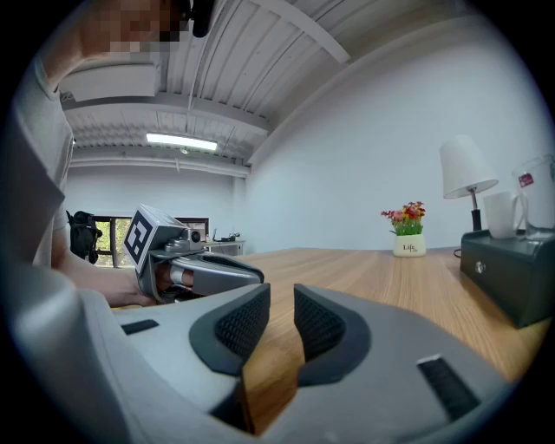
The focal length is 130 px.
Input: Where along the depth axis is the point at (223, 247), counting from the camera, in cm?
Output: About 281.0 cm from the camera.
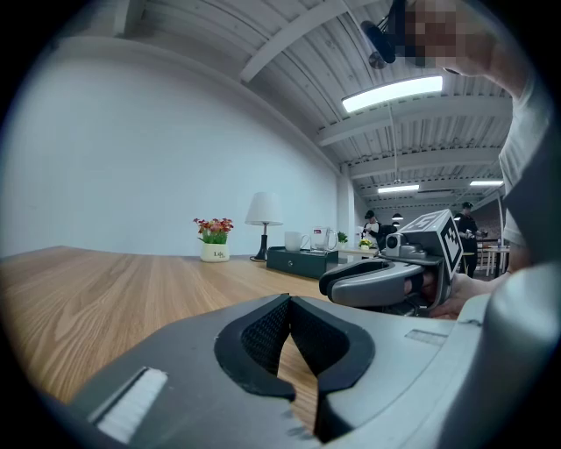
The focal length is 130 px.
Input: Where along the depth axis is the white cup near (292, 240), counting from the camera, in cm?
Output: About 54.8 cm from the camera.
